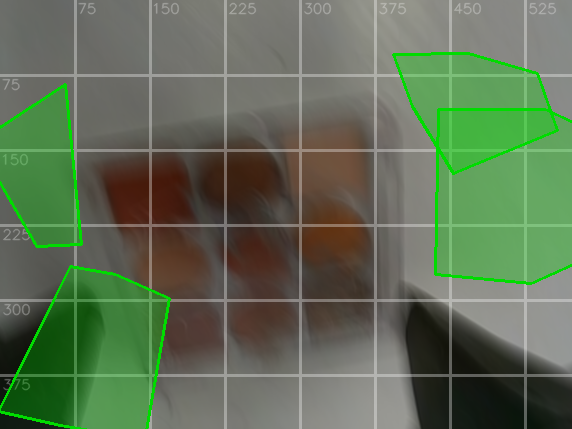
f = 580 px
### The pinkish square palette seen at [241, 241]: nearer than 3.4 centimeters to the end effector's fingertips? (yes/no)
Yes.

